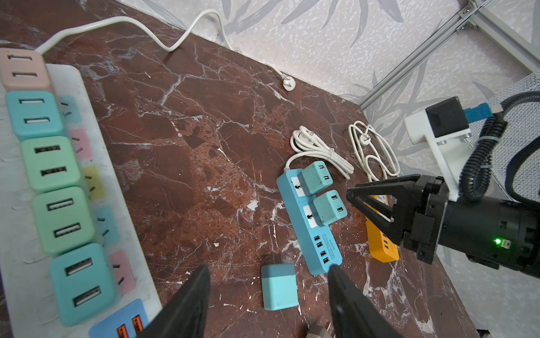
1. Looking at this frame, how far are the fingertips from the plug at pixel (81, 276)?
roughly 0.121 meters
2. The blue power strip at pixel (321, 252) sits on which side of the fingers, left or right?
right
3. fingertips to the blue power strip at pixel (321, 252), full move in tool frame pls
0.081 meters right, 0.153 meters down, 0.142 meters forward
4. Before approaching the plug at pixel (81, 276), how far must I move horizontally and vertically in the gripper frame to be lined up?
0.118 meters left, 0.023 meters down
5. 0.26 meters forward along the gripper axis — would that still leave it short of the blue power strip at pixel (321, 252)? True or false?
false
